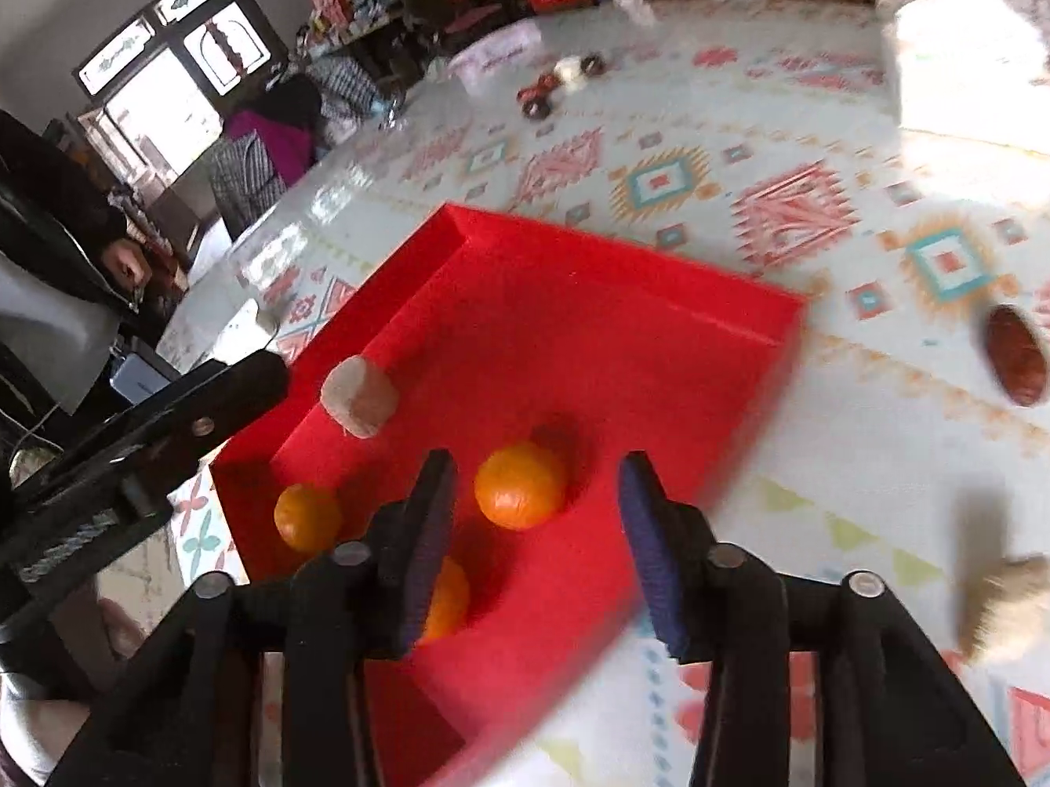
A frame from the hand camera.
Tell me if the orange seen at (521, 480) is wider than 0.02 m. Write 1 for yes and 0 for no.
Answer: 1
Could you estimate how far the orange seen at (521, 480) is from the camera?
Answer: It's about 0.164 m away.
